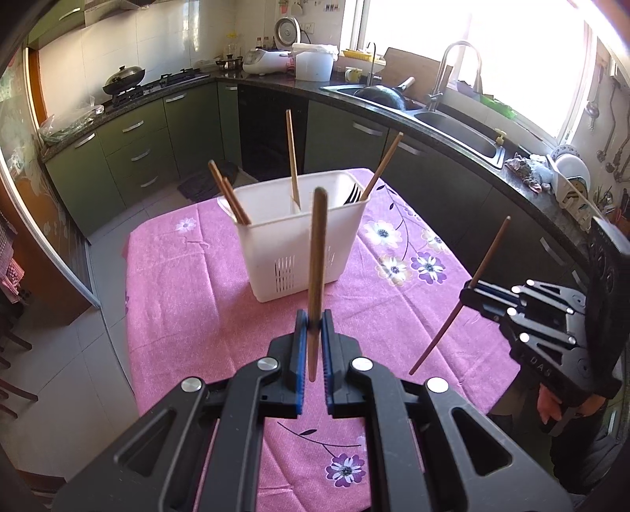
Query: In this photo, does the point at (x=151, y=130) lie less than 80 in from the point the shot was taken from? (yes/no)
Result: Yes
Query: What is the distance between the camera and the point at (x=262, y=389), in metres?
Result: 0.071
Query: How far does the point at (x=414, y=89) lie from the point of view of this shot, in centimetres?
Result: 93.4
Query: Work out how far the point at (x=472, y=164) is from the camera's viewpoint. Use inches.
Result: 22.9
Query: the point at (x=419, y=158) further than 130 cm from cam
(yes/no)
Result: No
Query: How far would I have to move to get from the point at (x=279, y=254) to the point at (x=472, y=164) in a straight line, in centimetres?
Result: 67.9
